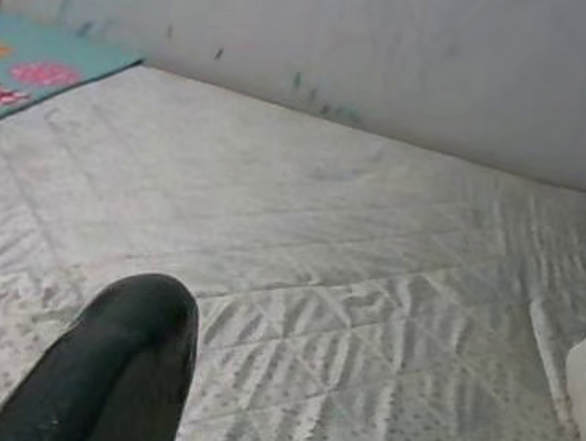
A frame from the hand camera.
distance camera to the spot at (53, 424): 64 millimetres
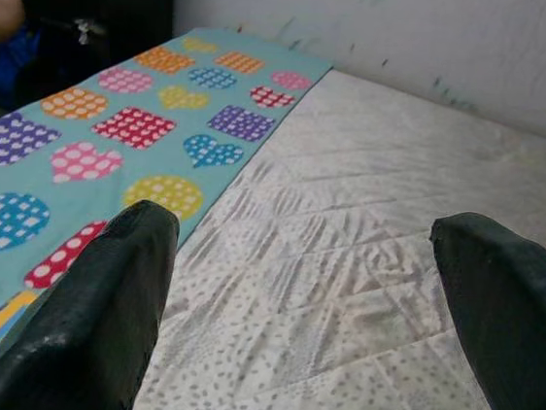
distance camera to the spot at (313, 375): 473 millimetres
